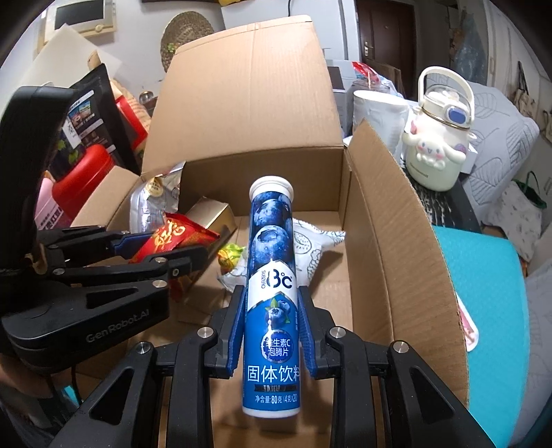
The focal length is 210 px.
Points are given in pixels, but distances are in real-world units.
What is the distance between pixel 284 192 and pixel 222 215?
9.4 centimetres

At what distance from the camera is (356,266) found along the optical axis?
165 mm

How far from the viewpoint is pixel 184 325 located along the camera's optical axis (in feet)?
0.594

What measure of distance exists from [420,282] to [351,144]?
0.133 m

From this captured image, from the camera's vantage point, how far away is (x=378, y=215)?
0.113 metres

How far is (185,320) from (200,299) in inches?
1.08

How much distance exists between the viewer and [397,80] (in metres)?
0.524

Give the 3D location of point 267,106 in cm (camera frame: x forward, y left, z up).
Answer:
(18.7, 0.4, 13.0)

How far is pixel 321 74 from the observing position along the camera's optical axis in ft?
0.583

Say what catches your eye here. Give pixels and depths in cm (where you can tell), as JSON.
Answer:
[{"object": "dark printed bag", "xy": [93, 114]}, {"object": "blue blueberry tablet tube", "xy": [273, 292], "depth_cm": 9.9}, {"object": "open cardboard box", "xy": [396, 221], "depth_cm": 9.3}, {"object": "gold carton", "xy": [210, 213], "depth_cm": 21.5}, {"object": "cream character bottle", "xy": [438, 138], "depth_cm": 19.1}, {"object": "white cup", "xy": [379, 110], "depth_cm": 20.7}]

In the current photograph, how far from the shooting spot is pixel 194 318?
18.5cm

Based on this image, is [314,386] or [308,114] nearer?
[314,386]

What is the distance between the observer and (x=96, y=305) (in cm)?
6.2

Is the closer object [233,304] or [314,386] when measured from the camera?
[233,304]

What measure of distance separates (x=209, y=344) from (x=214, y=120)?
0.211 m

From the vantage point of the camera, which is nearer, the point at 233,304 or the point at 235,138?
the point at 233,304

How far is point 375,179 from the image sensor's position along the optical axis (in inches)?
4.65

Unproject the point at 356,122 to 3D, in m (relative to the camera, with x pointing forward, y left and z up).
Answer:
(0.243, -0.115, 0.153)
